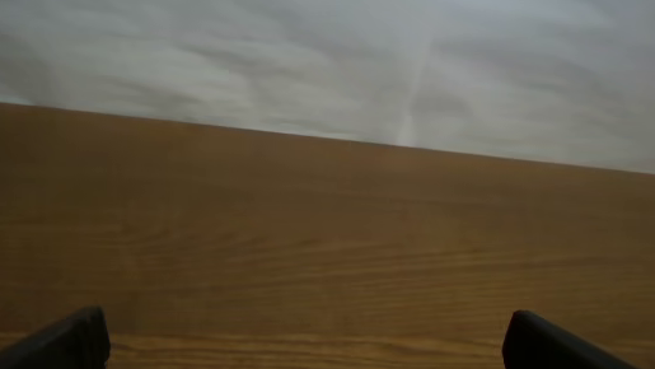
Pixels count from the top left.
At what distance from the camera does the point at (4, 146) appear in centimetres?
It's roughly 45.2 centimetres from the lens.

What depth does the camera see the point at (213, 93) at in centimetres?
Its depth is about 59.4 centimetres.

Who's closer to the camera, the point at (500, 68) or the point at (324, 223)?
Going with the point at (324, 223).

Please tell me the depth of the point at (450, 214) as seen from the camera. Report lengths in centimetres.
Roughly 52.2 centimetres from the viewpoint.

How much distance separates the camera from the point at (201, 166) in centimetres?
50.5 centimetres or so.

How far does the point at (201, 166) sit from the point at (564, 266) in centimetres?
My estimate is 43.5 centimetres.

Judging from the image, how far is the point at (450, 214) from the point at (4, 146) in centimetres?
53.8 centimetres

